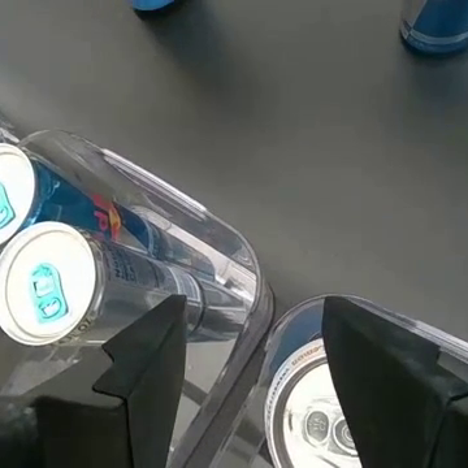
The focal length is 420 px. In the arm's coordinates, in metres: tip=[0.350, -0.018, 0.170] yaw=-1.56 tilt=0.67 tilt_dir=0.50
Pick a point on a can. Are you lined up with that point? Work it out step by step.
Can: pixel (317, 423)
Going straight down, the gripper lands at: (328, 323)
Error right in the picture: about 0.008 m (measured in the arm's xy plane; from this camera angle, the point appears left of the landing spot)
Error up in the picture: about -0.036 m
Picture right, in the arm's axes = (cos(yaw), sin(yaw)) = (cos(-1.56), sin(-1.56)) = (0.011, -1.000)
Picture up, in the arm's axes = (-sin(yaw), cos(yaw)) = (1.000, 0.011)
Move = error right * picture right + error up * picture up = 0.008 * (0.011, -1.000) + (-0.036) * (1.000, 0.011) = (-0.036, -0.008) m
Goal = tip + move = (0.350, -0.018) + (-0.036, -0.008) = (0.314, -0.026) m
Length of the move = sqrt((-0.036)^2 + (-0.008)^2) = 0.037 m
Lined up (within 0.02 m)? 0.037 >= 0.02, so no
